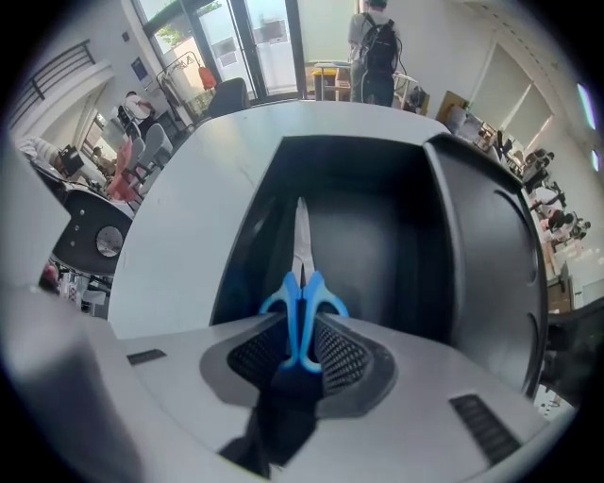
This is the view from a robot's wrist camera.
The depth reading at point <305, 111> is 31cm.
